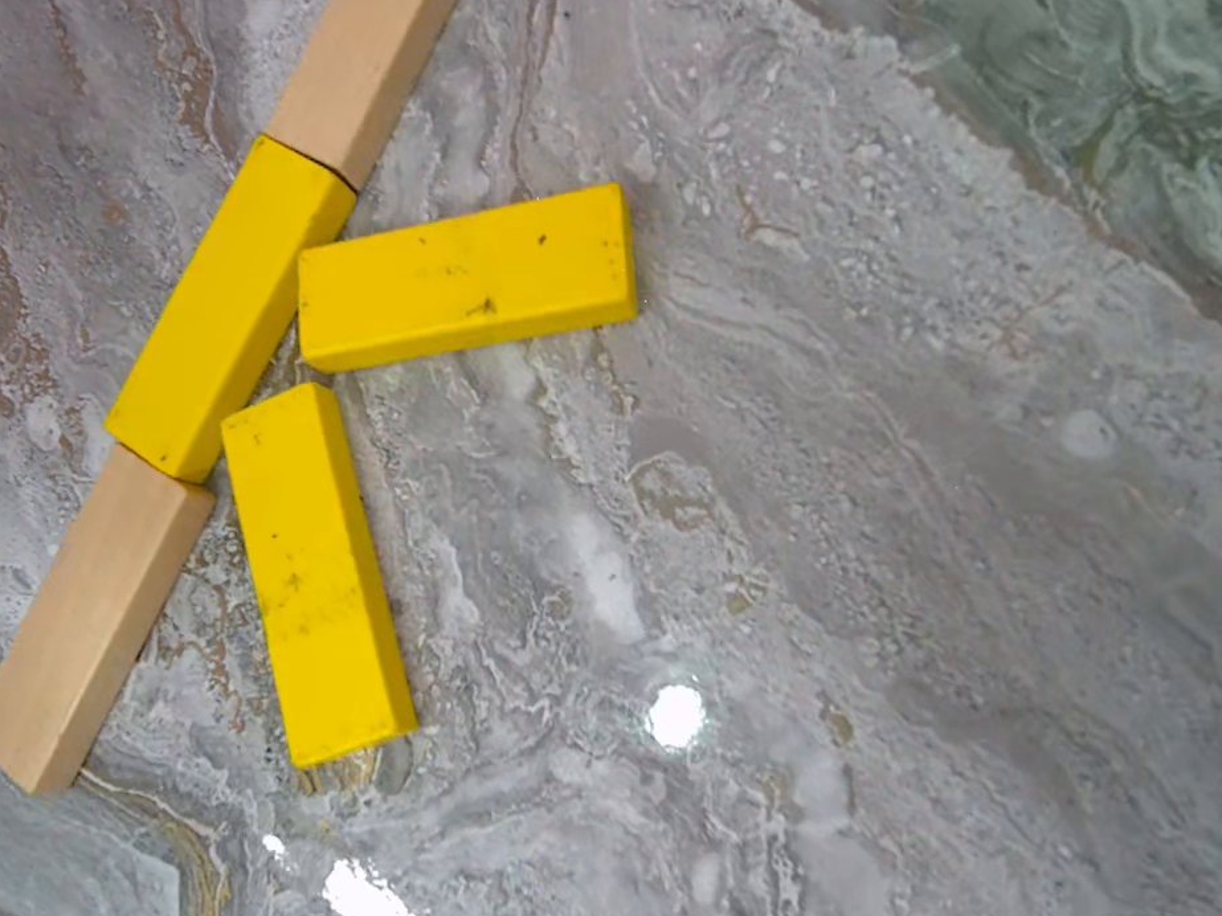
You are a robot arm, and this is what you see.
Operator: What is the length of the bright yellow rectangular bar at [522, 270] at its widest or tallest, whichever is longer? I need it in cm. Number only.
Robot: 9.0
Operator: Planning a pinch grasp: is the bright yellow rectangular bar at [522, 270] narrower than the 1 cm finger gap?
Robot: No.
